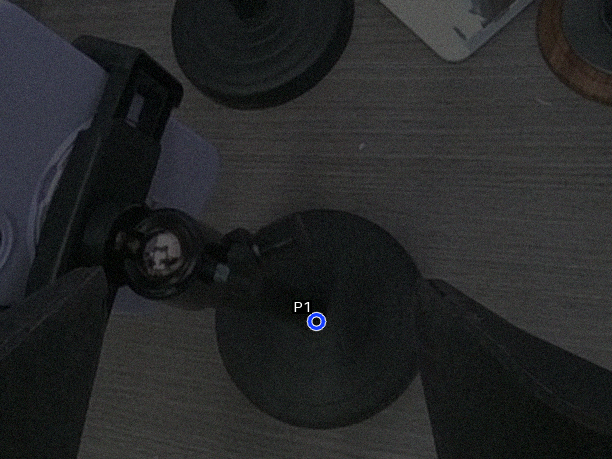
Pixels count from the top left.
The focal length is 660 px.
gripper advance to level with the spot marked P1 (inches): 3.3
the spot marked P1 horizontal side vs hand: right
